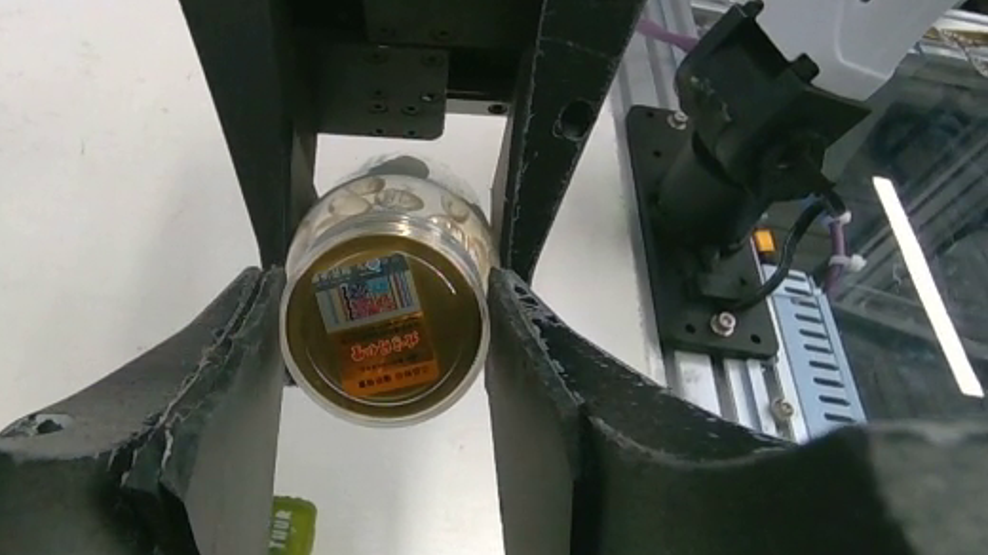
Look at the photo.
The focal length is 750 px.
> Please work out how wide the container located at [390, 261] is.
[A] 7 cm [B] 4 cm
[B] 4 cm
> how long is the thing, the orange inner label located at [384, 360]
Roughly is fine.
2 cm
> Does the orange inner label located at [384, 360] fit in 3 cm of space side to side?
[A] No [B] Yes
[B] Yes
